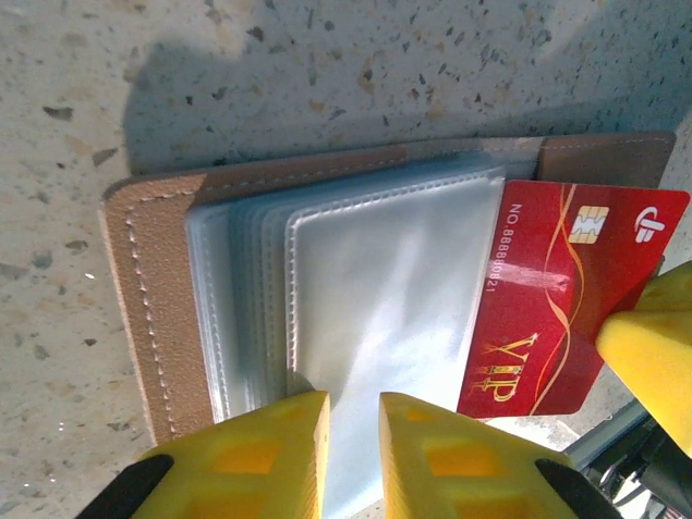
(1) Could you estimate how far the tan card holder seen at x=152, y=281 is from the camera?
A: 0.103 m
B: 0.069 m
Solution: B
(2) Is the surface at x=192, y=60 farther from the camera than the red credit card seen at x=554, y=293, or is it the other way around?
A: the red credit card seen at x=554, y=293
B: the surface at x=192, y=60
Solution: A
(3) Calculate the distance from the red credit card seen at x=554, y=293 to the surface at x=417, y=379.
A: 0.098 m
B: 0.048 m
Solution: B
